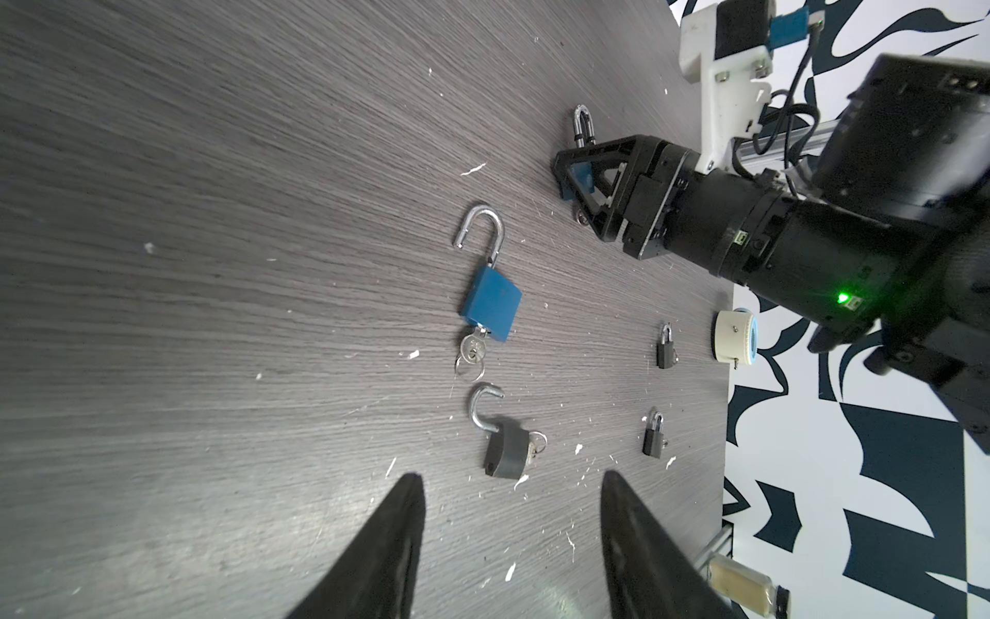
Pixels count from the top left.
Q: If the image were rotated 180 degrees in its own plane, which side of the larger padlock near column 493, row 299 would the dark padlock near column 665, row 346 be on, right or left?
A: left
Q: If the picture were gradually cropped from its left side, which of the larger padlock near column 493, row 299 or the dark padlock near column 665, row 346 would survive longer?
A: the dark padlock
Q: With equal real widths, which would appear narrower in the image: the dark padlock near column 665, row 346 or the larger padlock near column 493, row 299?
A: the dark padlock
